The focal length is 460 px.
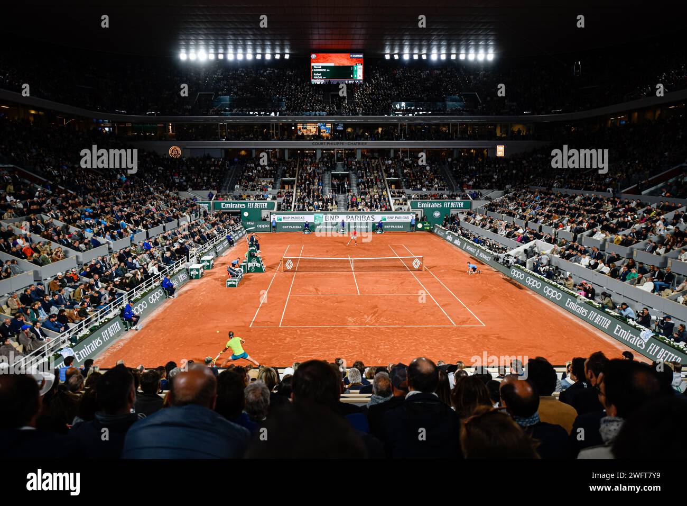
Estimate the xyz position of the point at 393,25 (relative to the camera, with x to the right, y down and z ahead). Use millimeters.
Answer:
(4906, -22299, 44812)

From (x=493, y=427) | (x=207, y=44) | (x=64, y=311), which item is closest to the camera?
(x=493, y=427)

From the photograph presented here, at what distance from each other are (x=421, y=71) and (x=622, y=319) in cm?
5756

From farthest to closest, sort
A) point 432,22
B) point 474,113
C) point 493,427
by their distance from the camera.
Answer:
1. point 474,113
2. point 432,22
3. point 493,427

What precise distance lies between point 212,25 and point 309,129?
2265 cm

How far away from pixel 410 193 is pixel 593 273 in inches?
1354

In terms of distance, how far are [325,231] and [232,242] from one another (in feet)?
37.2

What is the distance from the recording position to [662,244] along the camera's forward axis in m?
23.8

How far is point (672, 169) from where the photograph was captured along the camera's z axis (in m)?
35.9

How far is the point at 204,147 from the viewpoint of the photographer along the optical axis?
62.4 meters

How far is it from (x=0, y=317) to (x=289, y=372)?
467 inches

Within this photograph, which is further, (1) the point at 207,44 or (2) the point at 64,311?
(1) the point at 207,44

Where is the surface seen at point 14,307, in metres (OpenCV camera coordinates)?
(-12.08, 1.99, 16.75)

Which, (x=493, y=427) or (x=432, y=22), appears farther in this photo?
(x=432, y=22)

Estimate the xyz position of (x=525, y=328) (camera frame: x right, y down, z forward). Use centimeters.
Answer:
(798, 330, 1998)

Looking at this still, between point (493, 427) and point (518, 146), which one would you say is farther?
point (518, 146)

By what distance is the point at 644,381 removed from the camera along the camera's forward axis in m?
3.55

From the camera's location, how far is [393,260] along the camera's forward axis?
35.4m

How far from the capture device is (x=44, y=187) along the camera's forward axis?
3288 centimetres

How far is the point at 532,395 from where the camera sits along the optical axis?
3.99m

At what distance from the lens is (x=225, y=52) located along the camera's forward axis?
2184 inches

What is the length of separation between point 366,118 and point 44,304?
50.8 meters

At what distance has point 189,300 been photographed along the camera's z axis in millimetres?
24266
